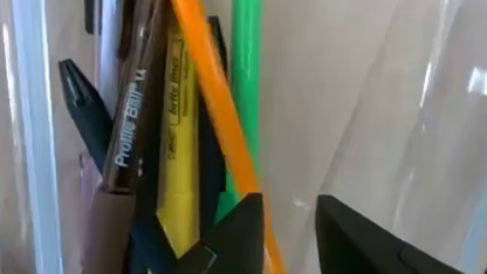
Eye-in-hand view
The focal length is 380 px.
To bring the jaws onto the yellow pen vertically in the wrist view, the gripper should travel 2.4 cm up.
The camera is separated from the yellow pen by 12.2 cm.
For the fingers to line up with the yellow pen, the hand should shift 3.3 cm left.
